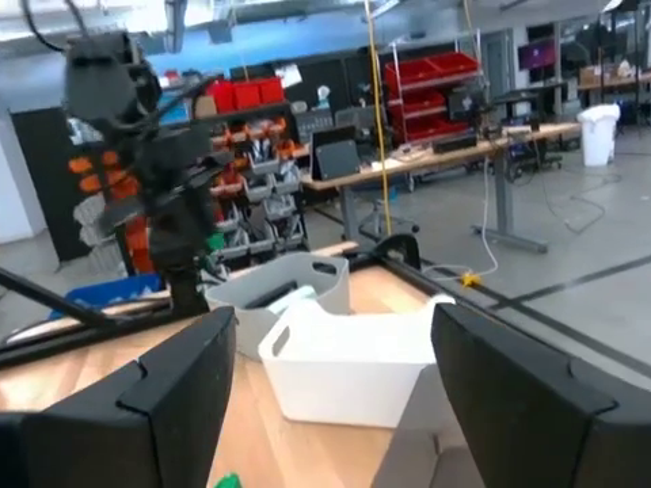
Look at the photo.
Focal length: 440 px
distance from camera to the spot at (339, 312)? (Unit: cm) Estimated at 64.6 cm.
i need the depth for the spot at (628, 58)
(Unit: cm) I'd estimate 492.8 cm.
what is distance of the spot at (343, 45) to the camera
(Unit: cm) I'd say 474.4 cm.
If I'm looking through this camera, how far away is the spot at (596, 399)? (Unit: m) Close to 0.064 m.
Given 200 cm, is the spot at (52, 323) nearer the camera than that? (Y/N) Y
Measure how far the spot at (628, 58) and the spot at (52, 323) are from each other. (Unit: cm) Roughly 596.4 cm.
